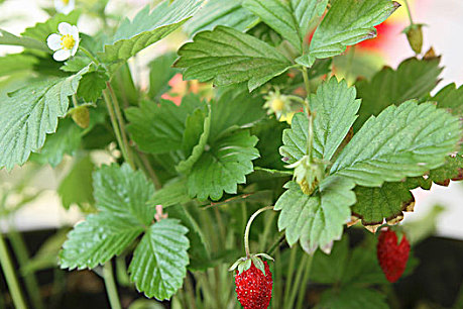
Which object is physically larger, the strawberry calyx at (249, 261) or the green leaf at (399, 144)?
The green leaf
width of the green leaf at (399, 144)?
2.0 cm
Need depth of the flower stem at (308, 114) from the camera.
24.5 cm
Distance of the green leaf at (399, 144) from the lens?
25.0 cm
